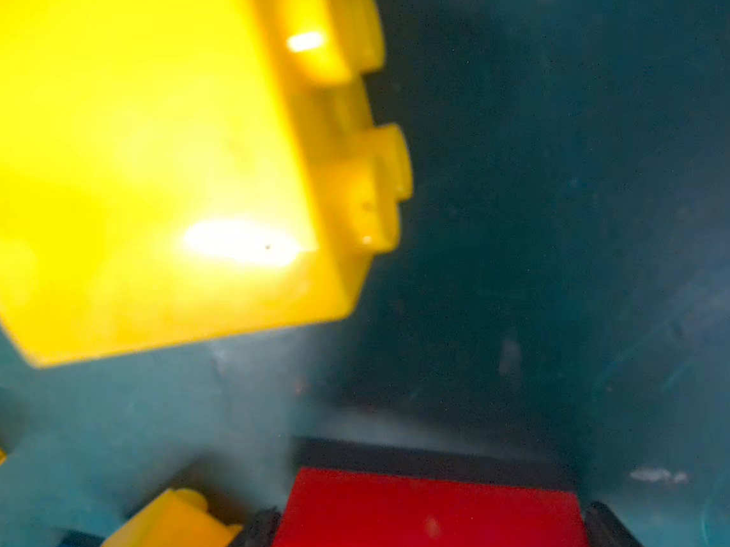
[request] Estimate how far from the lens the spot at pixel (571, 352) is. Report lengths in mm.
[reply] Approximately 78 millimetres.
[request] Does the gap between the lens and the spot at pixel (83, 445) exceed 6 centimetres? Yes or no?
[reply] yes
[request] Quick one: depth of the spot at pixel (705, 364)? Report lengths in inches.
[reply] Around 3 inches.
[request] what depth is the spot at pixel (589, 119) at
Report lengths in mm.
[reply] Estimated at 62 millimetres.
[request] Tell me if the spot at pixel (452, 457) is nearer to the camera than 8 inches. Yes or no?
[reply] yes
